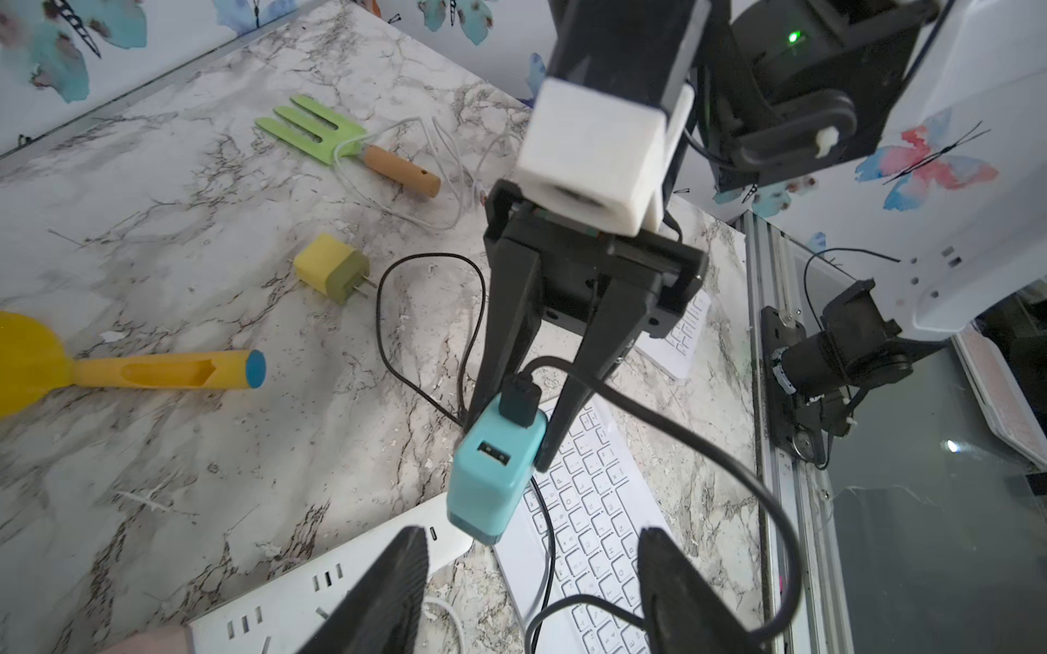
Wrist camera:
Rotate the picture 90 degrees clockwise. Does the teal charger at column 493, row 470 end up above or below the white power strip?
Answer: Below
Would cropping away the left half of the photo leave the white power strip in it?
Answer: No
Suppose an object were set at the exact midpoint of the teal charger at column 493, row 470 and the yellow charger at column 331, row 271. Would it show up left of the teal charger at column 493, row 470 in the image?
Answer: Yes
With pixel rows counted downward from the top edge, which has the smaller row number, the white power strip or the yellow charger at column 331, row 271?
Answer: The yellow charger
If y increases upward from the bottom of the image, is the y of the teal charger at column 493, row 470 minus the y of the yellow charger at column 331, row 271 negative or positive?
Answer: Negative
